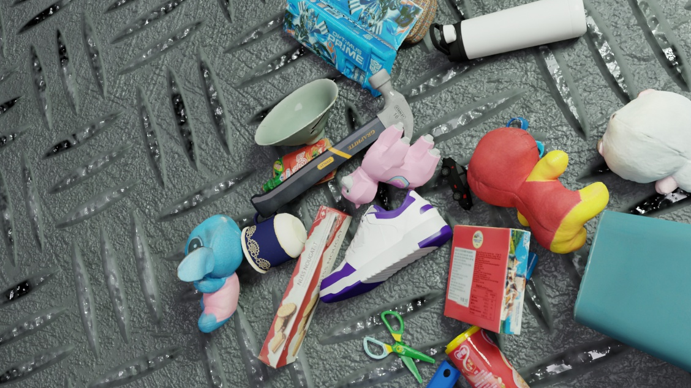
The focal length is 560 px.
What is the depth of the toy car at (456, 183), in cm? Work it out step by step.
Opposite edges: (443, 158), (470, 208)
Physical size across the view: about 9.2 cm
Size in pixels = sqrt((470 - 443)^2 + (208 - 158)^2) = 57 px
Depth = focal length * physical size / size in pixels = 560 * 9.2 / 57 = 90.4 cm
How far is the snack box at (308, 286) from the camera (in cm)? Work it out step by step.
Opposite edges: (337, 209), (273, 367)
Physical size across the view: about 28.6 cm
Size in pixels = sqrt((337 - 273)^2 + (367 - 209)^2) = 170 px
Depth = focal length * physical size / size in pixels = 560 * 28.6 / 170 = 94.2 cm
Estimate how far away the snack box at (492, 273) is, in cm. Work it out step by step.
Opposite edges: (494, 227), (482, 328)
Physical size across the view: about 15.0 cm
Size in pixels = sqrt((494 - 482)^2 + (328 - 227)^2) = 102 px
Depth = focal length * physical size / size in pixels = 560 * 15.0 / 102 = 82.4 cm
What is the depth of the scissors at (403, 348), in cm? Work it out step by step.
Opposite edges: (362, 342), (422, 380)
Physical size across the view: about 11.4 cm
Size in pixels = sqrt((422 - 362)^2 + (380 - 342)^2) = 71 px
Depth = focal length * physical size / size in pixels = 560 * 11.4 / 71 = 89.9 cm
